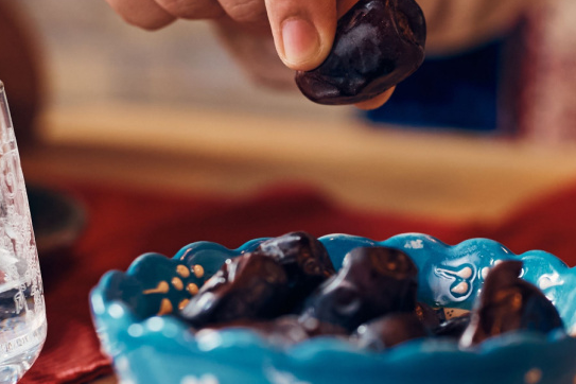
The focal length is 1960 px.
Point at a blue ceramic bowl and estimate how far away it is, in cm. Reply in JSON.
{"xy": [348, 373], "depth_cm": 51.6}
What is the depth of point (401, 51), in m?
0.670
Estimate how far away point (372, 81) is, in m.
0.675
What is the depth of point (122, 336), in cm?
54.0
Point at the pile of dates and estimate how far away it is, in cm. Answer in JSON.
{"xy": [358, 297], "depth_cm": 55.5}
